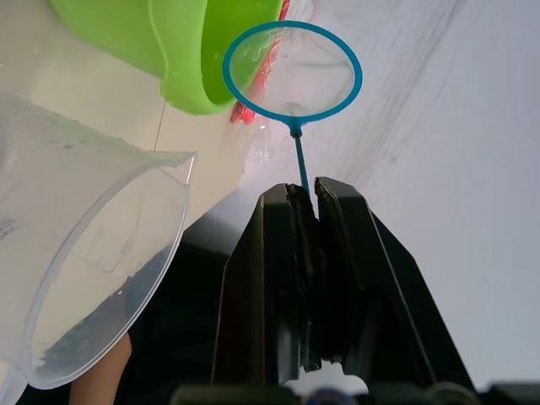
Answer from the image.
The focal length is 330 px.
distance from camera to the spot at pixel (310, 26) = 18.7 cm
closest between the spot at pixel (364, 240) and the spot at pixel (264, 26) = The spot at pixel (364, 240)
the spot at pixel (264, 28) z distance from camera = 17.6 cm
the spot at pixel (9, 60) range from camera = 15.6 cm
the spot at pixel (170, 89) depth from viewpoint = 16.6 cm
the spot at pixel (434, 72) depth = 60.6 cm
